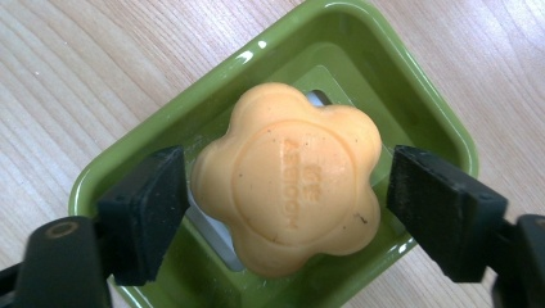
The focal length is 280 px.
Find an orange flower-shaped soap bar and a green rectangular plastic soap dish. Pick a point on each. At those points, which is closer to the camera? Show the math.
Orange flower-shaped soap bar: pixel (280, 175), depth ≈ 8.3 cm
Green rectangular plastic soap dish: pixel (332, 50), depth ≈ 11.6 cm
Comparison: 8.3 < 11.6
Closer: orange flower-shaped soap bar
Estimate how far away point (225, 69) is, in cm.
9.5
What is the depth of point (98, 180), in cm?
9.3
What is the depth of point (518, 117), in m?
0.14
